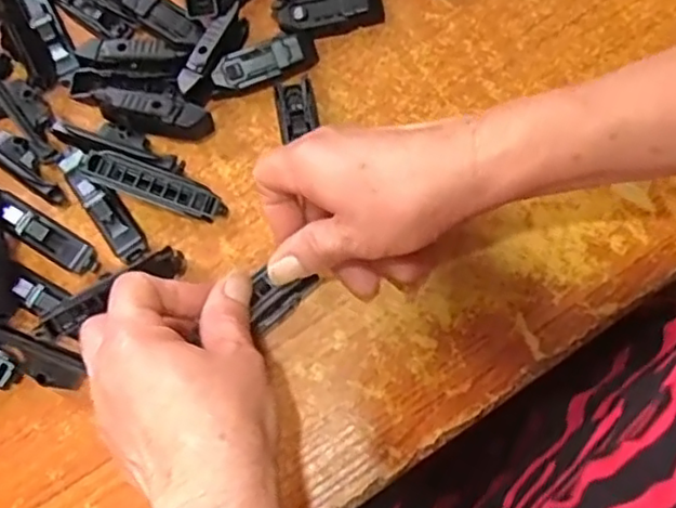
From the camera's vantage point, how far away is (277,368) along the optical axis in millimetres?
373

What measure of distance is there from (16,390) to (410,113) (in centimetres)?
26.6

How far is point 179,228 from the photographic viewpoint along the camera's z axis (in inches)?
15.69

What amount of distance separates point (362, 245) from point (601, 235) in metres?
0.148

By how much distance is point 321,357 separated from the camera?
374 mm

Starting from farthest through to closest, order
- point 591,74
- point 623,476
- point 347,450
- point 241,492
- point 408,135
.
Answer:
point 591,74
point 347,450
point 408,135
point 241,492
point 623,476

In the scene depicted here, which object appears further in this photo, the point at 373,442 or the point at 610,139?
the point at 373,442

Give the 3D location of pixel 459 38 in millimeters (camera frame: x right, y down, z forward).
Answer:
(74, -131, 418)

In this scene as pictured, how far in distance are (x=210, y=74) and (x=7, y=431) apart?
223 millimetres

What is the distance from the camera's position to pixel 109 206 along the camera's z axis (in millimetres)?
387

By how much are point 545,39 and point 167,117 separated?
0.755 feet

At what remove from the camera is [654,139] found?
0.913ft

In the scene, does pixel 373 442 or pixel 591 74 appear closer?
pixel 373 442

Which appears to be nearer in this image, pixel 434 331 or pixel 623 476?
pixel 623 476

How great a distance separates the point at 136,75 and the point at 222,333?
181 millimetres

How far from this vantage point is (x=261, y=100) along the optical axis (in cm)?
41.8

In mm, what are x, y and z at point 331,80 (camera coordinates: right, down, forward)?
(-4, -105, 417)

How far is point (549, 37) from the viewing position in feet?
1.364

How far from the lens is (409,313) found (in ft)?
1.240

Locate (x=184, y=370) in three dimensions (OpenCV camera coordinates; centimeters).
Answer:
(-6.3, 4.8, 29.0)

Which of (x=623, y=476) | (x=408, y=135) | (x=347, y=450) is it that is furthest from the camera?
(x=347, y=450)

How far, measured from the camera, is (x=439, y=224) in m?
0.303
